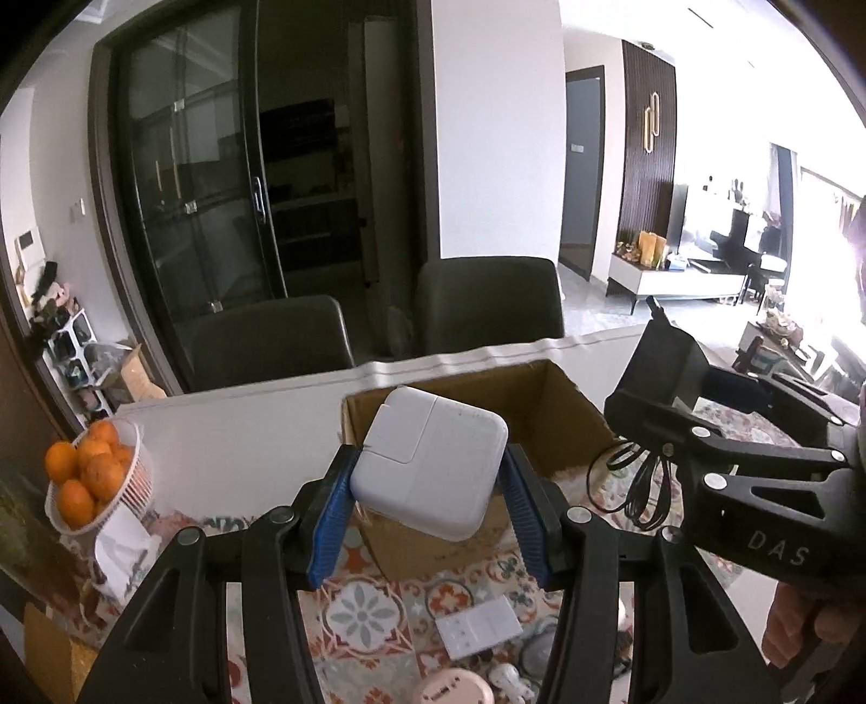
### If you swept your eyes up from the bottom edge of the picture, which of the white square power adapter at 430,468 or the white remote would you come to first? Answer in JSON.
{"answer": "the white remote"}

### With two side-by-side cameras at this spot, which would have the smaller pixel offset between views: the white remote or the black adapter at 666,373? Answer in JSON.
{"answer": "the white remote"}

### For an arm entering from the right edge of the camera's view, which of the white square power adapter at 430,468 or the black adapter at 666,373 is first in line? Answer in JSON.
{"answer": "the black adapter"}

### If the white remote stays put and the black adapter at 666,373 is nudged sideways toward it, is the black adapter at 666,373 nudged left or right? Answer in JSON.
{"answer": "left"}

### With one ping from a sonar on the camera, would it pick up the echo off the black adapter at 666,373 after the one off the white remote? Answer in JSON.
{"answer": "no"}

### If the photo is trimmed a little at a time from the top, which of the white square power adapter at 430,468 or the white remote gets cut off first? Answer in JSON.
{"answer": "the white square power adapter"}

